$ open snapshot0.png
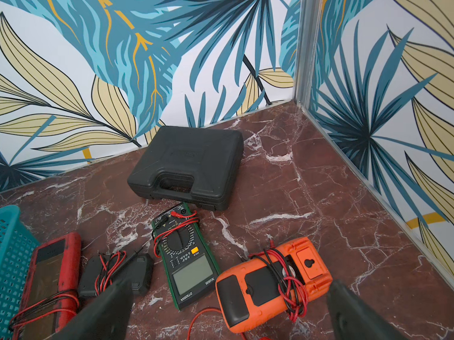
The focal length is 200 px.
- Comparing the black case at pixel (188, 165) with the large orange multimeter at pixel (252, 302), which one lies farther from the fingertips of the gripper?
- the black case
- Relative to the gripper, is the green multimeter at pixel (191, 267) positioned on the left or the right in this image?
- left
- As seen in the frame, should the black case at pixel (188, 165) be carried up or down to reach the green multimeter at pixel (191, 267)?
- down
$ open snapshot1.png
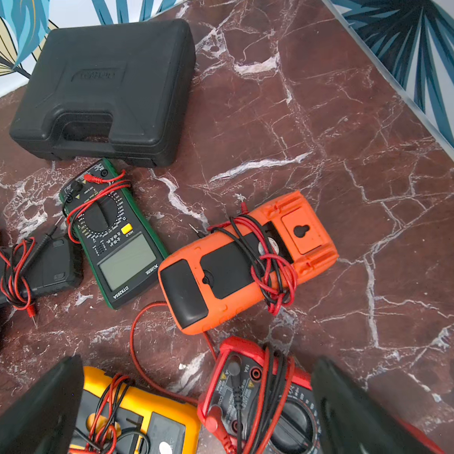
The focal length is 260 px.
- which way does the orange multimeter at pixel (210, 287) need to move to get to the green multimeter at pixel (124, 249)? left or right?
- left
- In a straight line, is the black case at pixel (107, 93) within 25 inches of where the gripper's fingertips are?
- yes
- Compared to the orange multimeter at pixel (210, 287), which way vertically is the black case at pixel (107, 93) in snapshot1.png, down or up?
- up
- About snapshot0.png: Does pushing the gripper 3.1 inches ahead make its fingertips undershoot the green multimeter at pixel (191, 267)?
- yes
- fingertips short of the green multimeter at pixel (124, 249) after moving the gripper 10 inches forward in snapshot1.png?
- no
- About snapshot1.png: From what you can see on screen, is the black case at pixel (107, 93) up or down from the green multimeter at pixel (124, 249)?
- up
